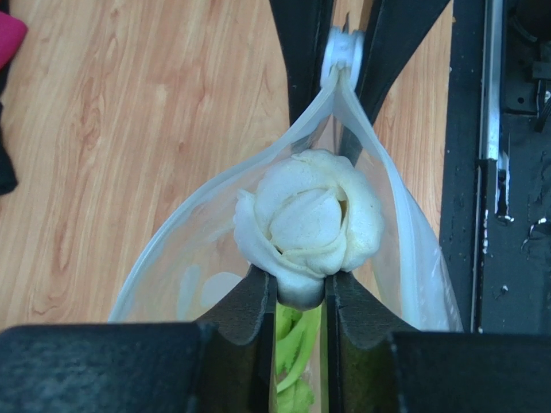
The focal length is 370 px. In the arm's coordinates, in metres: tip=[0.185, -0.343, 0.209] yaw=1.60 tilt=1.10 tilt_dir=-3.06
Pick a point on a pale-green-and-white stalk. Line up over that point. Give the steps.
Pale-green-and-white stalk: at (308, 215)
Where the gripper would land: (304, 257)
Error right in the image ~ 0.005 m
Error up in the image ~ 0.007 m
Image right, in the arm's axes = (cos(yaw), sin(yaw)) = (cos(1.60), sin(1.60)) = (-0.029, 1.000)
Image up, in the arm's axes = (-sin(yaw), cos(yaw)) = (-1.000, -0.029)
Move = error right * image right + error up * image up = 0.005 * (-0.029, 1.000) + 0.007 * (-1.000, -0.029) = (-0.007, 0.005) m
Goal = tip + move = (0.185, -0.343) + (-0.007, 0.005) = (0.178, -0.338) m
Distance to move = sqrt((-0.007)**2 + 0.005**2) = 0.009 m
Lined up before the move (within 0.02 m)? 0.009 < 0.02, so yes
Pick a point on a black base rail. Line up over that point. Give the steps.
Black base rail: at (537, 215)
Where the gripper would land: (304, 257)
Error right in the image ~ 0.192 m
Error up in the image ~ 0.056 m
Image right, in the arm's axes = (cos(yaw), sin(yaw)) = (cos(1.60), sin(1.60)) = (-0.029, 1.000)
Image up, in the arm's axes = (-sin(yaw), cos(yaw)) = (-1.000, -0.029)
Move = error right * image right + error up * image up = 0.192 * (-0.029, 1.000) + 0.056 * (-1.000, -0.029) = (-0.062, 0.190) m
Goal = tip + move = (0.185, -0.343) + (-0.062, 0.190) = (0.123, -0.153) m
Distance to move = sqrt((-0.062)**2 + 0.190**2) = 0.200 m
Lined up before the move (within 0.02 m)? 0.200 >= 0.02, so no
